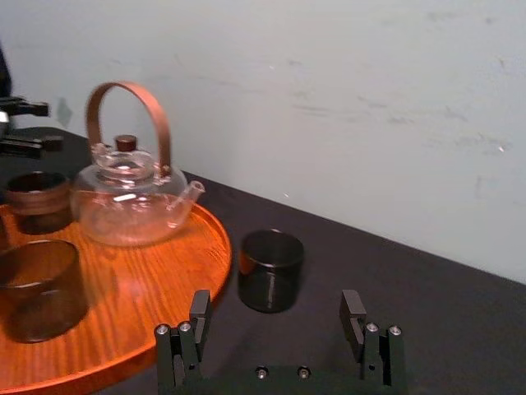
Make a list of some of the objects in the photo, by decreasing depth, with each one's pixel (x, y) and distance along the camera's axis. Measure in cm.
dark glass cup: [39, 202], 38.4 cm
glass teapot: [126, 197], 36.9 cm
dark glass cup: [270, 262], 36.0 cm
round wooden tray: [130, 292], 32.7 cm
dark glass cup: [43, 296], 25.1 cm

